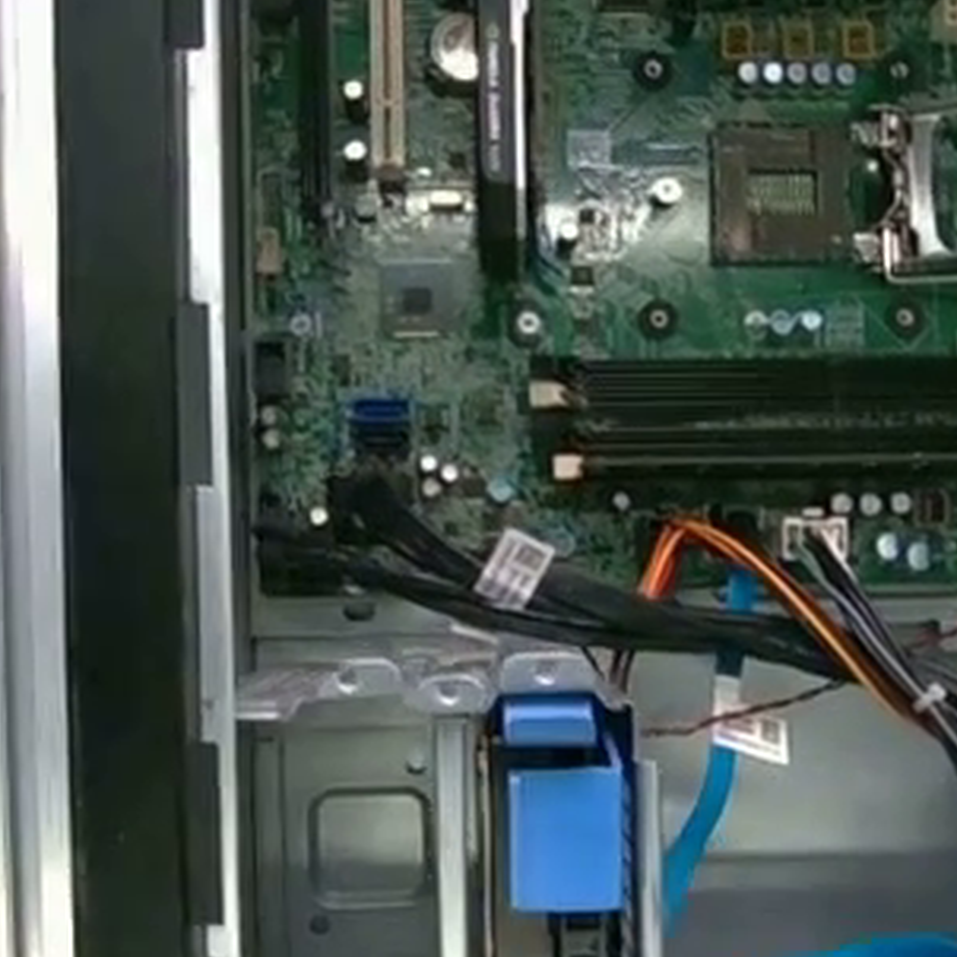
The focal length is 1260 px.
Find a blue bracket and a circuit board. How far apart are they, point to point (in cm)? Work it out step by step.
Blue bracket: pixel (565, 762), depth ≈ 23.6 cm
Circuit board: pixel (571, 64), depth ≈ 37.3 cm
Gap in the image plane ≈ 18.8 cm
Depth gap = 37.3 - 23.6 = 13.7 cm
Total distance = √(gap in the image plane² + depth gap²) = √(18.8² + 13.7²) = 23.3 cm
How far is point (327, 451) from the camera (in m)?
0.367
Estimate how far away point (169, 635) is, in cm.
21.2
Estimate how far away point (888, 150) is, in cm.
37.4
